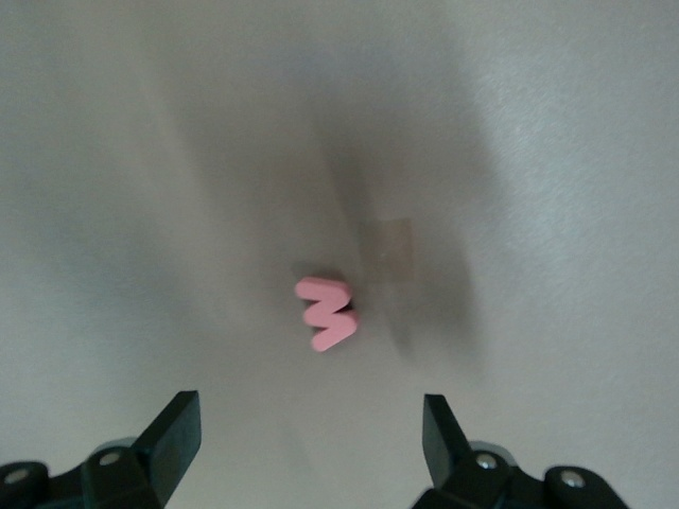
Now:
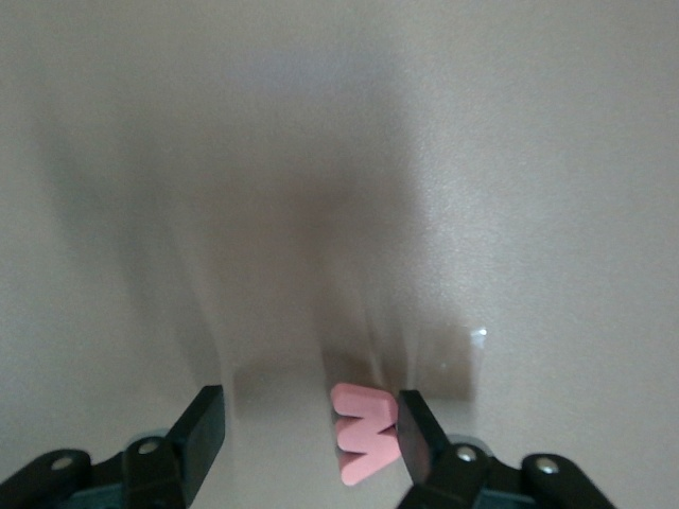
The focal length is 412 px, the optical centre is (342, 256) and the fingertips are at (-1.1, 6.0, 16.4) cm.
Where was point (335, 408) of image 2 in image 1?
[298, 295]
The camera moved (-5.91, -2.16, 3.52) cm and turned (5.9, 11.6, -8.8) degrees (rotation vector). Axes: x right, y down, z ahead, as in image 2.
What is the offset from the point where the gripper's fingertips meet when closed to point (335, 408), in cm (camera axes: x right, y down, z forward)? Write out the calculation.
Match in image 1: (298, 295)
Lens distortion: small
Without the rotation = (298, 295) rotated by (-5.9, -11.6, 8.8) degrees = (200, 327)
Disparity in x = 200 - 335 = -135 px
Pixels from centre = 200 - 342 = -142 px
Depth = (focal length · move right - pixels from centre · move ahead) / disparity = (412 · (-5.91) - (-142) · 3.52) / (-135) = (-2434.92 - (-499.84)) / (-135) = -1935.08 / (-135) = 14.3 cm
Right of the camera = (x - centre x) · depth / focal length = (335 - 342) · 14.3 / 412 = -0.2 cm
Down from the camera = (y - centre y) · depth / focal length = (408 - 256) · 14.3 / 412 = 5.3 cm
Offset = (right, down, depth) - fingertips = (-0.2, 5.3, 14.3) - (-1.1, 6.0, 16.4) = (0.9, -0.7, -2.1) cm
Would the fingertips close on that exact spot? yes
